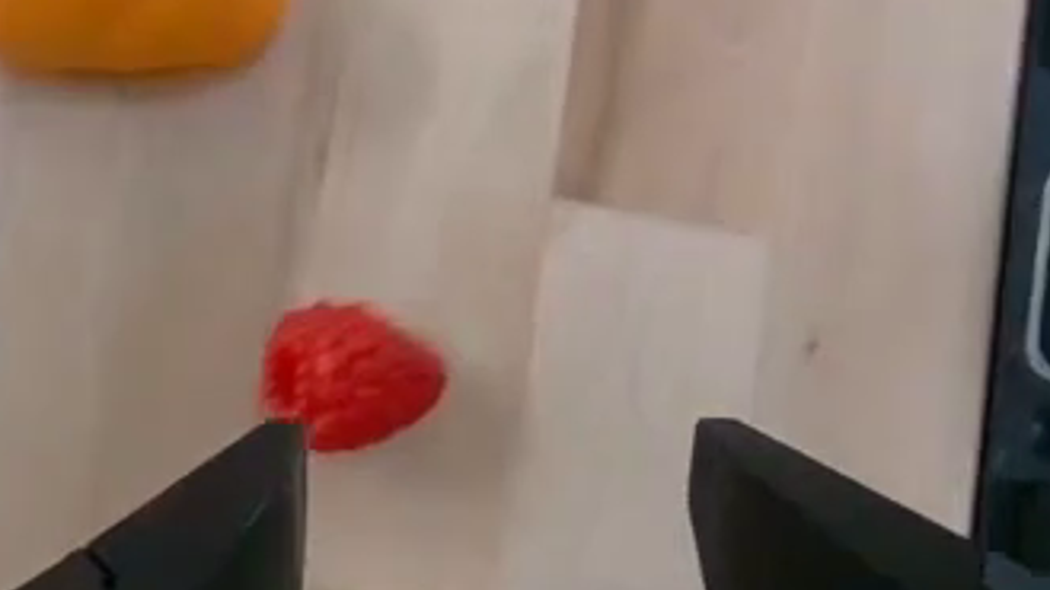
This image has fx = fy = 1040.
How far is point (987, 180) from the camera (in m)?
0.202
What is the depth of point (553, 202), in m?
0.179
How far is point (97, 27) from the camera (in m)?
0.138
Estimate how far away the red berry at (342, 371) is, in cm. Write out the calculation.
Real size: about 2.5 cm
Edges: (282, 316), (404, 428)
Size in pixels = sqrt((404 - 282)^2 + (428 - 316)^2) = 166 px
Distance = focal length * real size / size in pixels = 1040 * 2.5 / 166 = 15.7 cm
